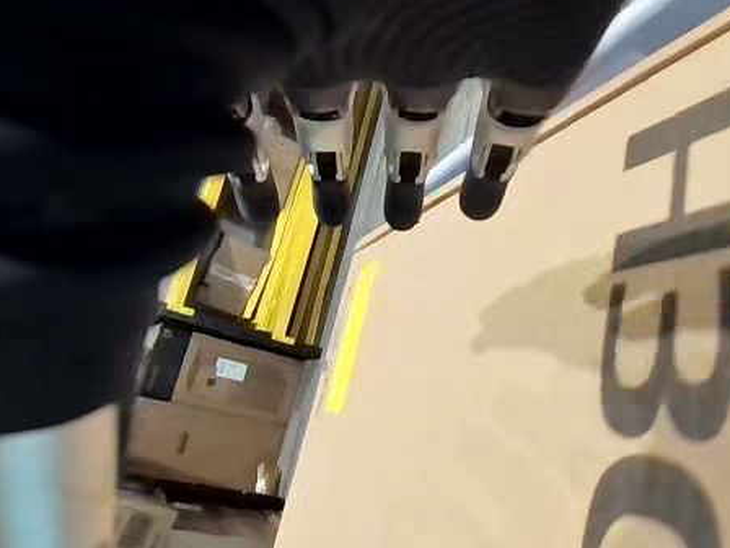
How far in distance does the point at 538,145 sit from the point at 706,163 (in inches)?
3.01

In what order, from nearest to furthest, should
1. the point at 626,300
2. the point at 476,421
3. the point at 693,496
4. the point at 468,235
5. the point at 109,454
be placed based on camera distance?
the point at 109,454 < the point at 693,496 < the point at 626,300 < the point at 476,421 < the point at 468,235

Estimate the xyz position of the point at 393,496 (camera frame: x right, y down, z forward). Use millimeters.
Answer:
(14, 107, 243)

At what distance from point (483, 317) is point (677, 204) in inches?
3.41

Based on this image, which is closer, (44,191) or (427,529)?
(44,191)

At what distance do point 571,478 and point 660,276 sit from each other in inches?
2.62

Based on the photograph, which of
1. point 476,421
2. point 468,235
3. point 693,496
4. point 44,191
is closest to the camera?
point 44,191

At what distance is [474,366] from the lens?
0.714 feet

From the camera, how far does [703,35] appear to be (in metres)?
0.16

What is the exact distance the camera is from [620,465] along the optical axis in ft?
0.49

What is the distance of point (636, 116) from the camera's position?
0.588 feet

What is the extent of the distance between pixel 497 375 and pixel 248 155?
163mm

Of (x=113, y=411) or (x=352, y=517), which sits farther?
(x=352, y=517)

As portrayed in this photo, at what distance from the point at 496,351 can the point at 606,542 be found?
0.08 meters

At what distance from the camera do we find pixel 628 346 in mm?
157

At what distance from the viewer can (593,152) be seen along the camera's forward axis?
0.19 metres

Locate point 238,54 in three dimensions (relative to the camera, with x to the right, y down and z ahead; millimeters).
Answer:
(-13, -23, 55)

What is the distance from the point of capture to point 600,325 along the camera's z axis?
0.549ft

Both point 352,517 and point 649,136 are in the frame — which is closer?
point 649,136

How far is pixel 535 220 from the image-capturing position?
0.690 ft

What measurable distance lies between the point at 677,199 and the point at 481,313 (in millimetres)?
88

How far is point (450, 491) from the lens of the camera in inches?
8.18

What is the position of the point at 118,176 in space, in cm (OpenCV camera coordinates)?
(-2.4, -0.9, 4.9)
